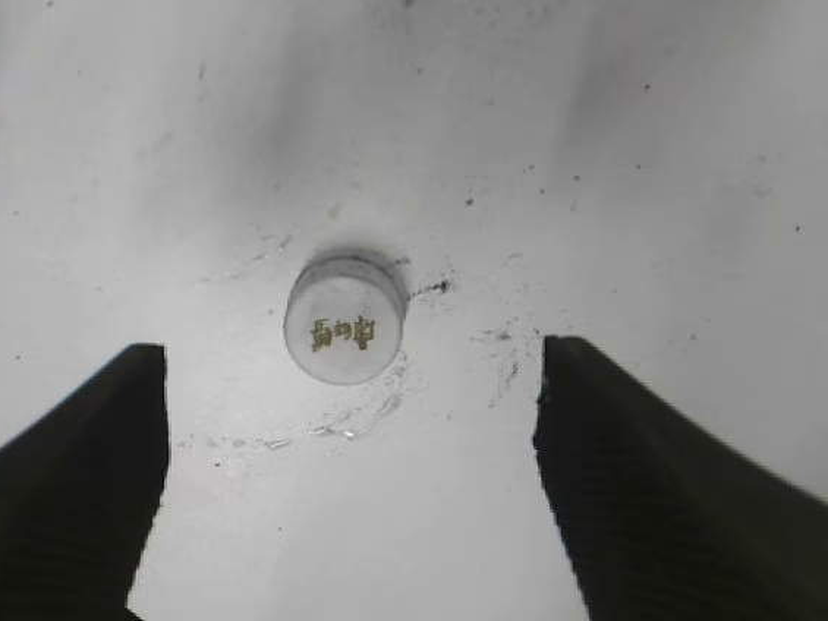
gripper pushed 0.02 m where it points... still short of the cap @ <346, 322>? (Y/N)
Y
